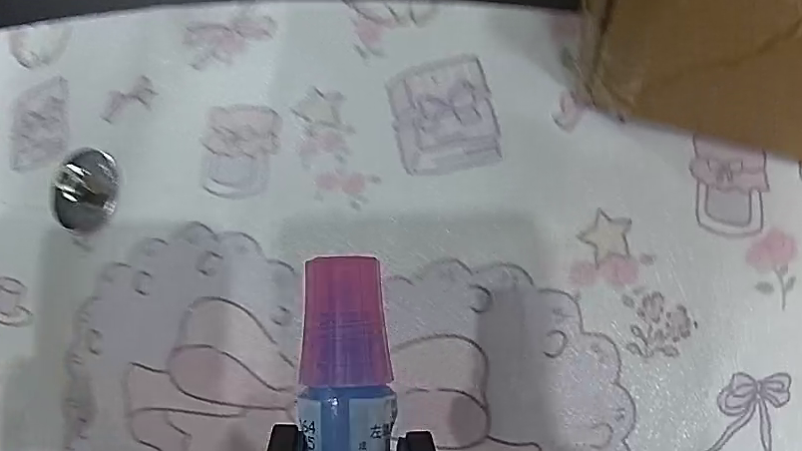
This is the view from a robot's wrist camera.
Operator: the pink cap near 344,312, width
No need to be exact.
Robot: The pink cap near 344,312 is roughly 2 cm across.
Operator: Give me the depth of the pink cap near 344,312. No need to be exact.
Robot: The camera is separated from the pink cap near 344,312 by 13 cm.
